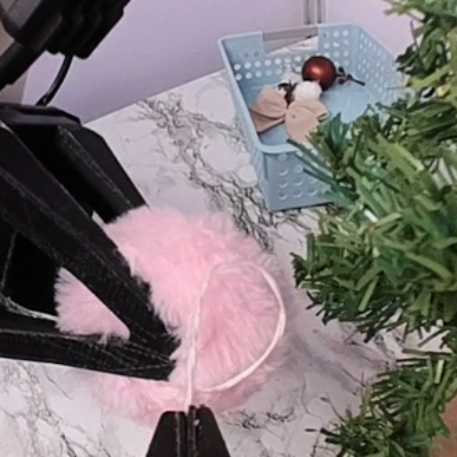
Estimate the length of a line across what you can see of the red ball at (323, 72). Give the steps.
True size: about 4.6 cm
Endpoints: (305, 63), (335, 78)
Apparent size = sqrt((335 - 305)^2 + (78 - 63)^2) = 34 px
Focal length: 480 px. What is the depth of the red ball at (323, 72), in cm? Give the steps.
Depth = focal length * true size / apparent size = 480 * 4.6 / 34 = 64.9 cm
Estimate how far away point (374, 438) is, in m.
0.131
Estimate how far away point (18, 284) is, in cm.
14.2
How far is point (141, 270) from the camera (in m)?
0.111
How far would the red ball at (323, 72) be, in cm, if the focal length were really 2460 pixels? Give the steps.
Depth = focal length * true size / apparent size = 2460 * 4.6 / 34 = 332.8 cm
